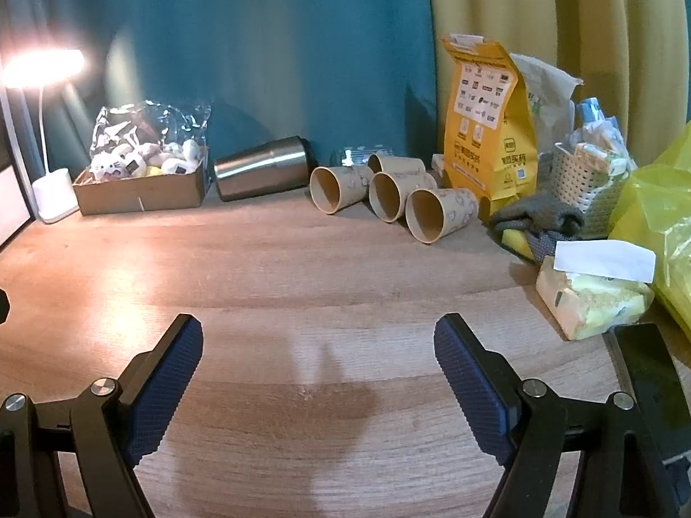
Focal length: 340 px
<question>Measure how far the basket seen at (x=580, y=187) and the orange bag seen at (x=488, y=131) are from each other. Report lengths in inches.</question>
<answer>around 5.9 in</answer>
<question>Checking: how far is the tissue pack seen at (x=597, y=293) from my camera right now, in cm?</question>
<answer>around 24.5 cm</answer>
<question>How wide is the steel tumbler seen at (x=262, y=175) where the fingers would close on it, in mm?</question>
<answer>around 81 mm</answer>
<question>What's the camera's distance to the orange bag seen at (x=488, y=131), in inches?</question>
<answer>around 16.1 in</answer>
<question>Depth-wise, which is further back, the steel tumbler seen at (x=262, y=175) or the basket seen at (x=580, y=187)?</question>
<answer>the steel tumbler</answer>
